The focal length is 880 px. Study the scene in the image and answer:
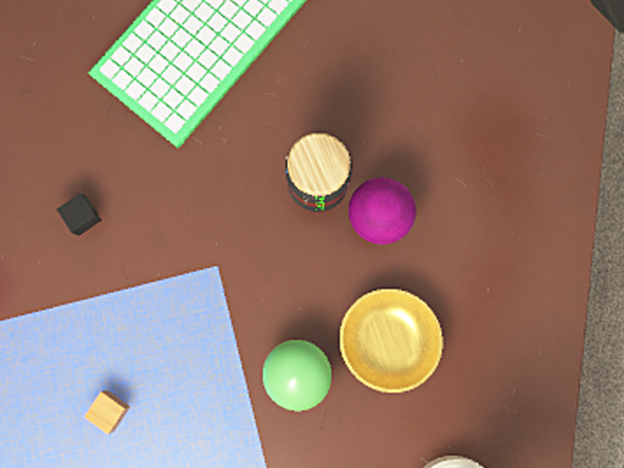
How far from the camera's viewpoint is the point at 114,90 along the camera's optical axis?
0.92m

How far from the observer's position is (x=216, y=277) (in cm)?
91.5

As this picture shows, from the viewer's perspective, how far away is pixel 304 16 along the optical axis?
37.36 inches

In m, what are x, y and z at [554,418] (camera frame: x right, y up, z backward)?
(0.231, -0.175, -0.902)

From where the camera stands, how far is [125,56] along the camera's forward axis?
925mm

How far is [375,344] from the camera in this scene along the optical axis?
905 mm

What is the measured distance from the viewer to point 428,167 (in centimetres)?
93.0

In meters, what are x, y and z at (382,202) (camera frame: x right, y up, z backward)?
(0.066, 0.032, -0.858)

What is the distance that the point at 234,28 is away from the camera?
3.049 feet

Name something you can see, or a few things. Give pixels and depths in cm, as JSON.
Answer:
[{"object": "ball", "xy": [382, 211], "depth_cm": 85.7}, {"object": "jar", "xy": [318, 172], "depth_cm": 82.1}]

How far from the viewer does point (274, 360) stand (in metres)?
0.85
